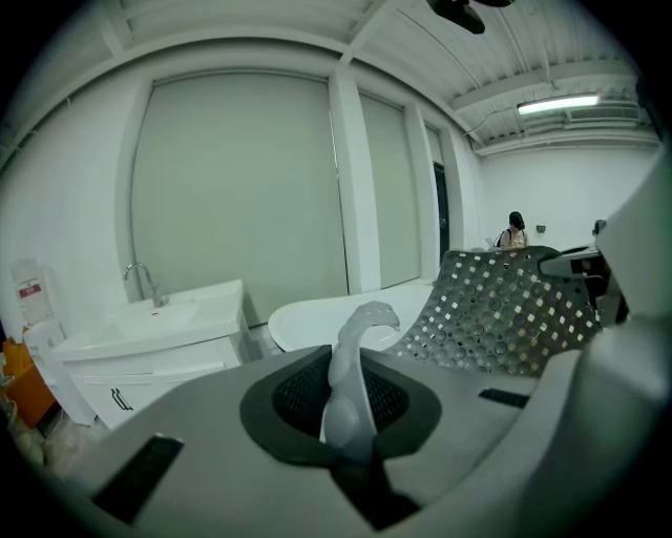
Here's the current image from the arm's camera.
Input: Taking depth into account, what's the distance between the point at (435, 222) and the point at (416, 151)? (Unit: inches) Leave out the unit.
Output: 33.7
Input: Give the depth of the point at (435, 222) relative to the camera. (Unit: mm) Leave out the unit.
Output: 1559
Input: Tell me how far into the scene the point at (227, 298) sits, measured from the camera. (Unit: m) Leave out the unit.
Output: 0.665
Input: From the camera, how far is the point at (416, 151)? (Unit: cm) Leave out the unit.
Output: 147.0
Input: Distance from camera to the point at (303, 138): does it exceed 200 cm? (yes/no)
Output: No.
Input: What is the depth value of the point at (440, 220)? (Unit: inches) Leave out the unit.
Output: 79.8
